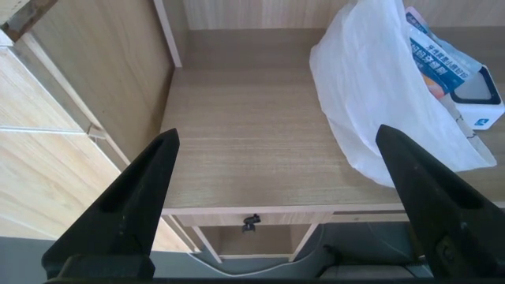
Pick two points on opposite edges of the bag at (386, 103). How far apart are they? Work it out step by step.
Physical size ≈ 15.8 cm
Edge pixels: (333, 135), (424, 82)
Size in pixels = √((424 − 333)² + (135 − 82)²) = 105 px
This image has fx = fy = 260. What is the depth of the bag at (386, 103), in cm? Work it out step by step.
Depth = focal length × physical size / size in pixels = 260 × 15.8 / 105 = 39.1 cm
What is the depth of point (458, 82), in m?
0.36
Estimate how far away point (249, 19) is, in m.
0.61
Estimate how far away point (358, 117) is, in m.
0.39
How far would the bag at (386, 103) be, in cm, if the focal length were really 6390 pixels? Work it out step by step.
Depth = focal length × physical size / size in pixels = 6390 × 15.8 / 105 = 961.5 cm
